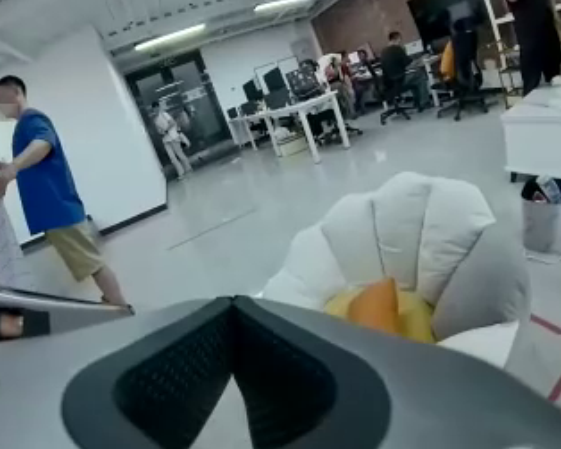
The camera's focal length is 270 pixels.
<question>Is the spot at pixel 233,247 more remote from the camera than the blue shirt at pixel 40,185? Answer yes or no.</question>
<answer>Yes</answer>
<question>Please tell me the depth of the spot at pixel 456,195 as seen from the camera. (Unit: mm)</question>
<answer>726mm</answer>
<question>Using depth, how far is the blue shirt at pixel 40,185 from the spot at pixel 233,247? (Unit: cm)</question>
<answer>141.6cm</answer>
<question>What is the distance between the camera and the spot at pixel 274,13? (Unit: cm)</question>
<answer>429.0cm</answer>
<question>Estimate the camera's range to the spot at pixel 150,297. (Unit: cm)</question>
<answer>179.8cm</answer>
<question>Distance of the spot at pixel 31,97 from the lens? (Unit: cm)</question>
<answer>240.5cm</answer>
